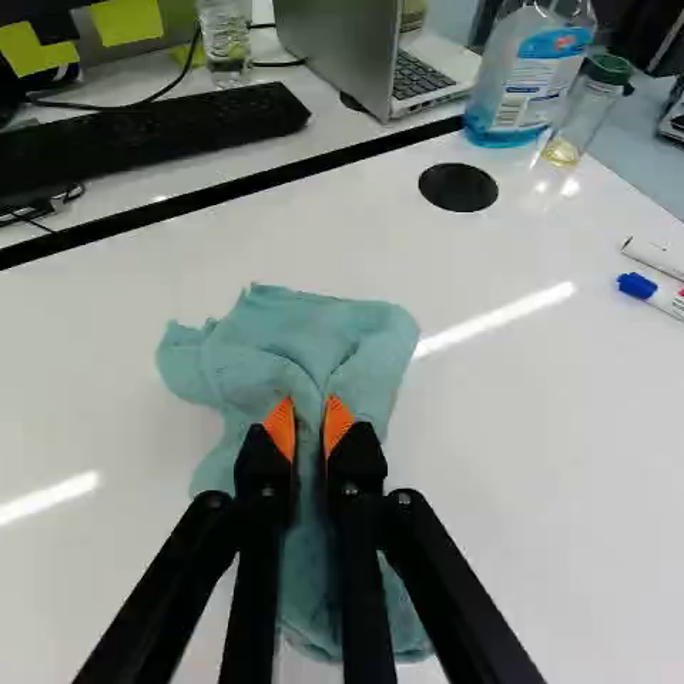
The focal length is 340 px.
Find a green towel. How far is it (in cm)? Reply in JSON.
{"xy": [307, 348], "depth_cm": 18.5}
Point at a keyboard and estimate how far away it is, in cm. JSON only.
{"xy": [19, 163], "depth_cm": 37.6}
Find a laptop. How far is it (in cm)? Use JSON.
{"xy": [345, 39], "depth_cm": 42.9}
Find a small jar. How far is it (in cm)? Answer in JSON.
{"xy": [602, 81], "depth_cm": 33.6}
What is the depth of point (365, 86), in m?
0.44
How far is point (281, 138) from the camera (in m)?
0.44
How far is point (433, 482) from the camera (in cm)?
23.9
